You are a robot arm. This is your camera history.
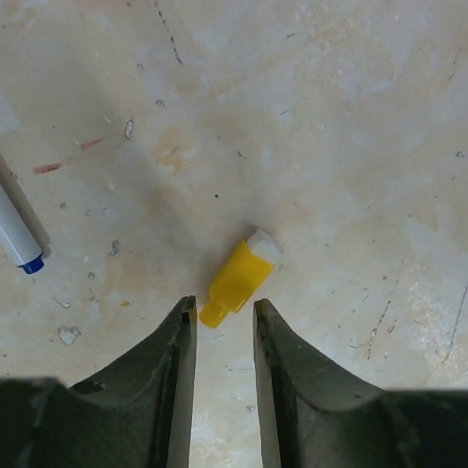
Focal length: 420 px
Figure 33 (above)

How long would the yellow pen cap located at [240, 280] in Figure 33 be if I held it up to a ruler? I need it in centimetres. ~4.3 centimeters
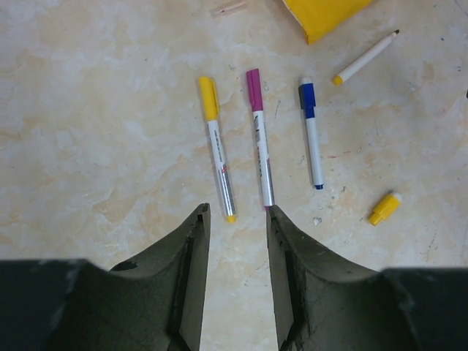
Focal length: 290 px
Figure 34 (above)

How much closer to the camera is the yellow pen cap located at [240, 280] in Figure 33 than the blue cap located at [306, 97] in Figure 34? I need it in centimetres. 12.3 centimeters
